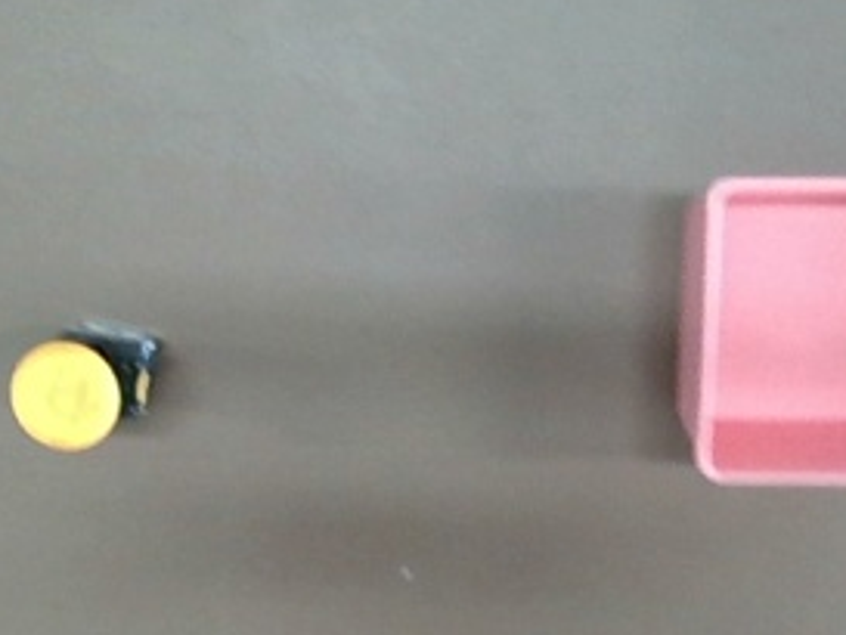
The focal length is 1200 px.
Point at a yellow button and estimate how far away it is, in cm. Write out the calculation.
Location: (66, 401)
Edges: (10, 396), (119, 396)
Size in pixels = 119 − 10 = 109 px
Physical size ≈ 3.9 cm
Depth = focal length × physical size ÷ size in pixels = 1200 × 3.9 ÷ 109 = 42.9 cm
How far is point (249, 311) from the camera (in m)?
0.502
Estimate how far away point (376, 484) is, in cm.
51.1
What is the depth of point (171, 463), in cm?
51.3
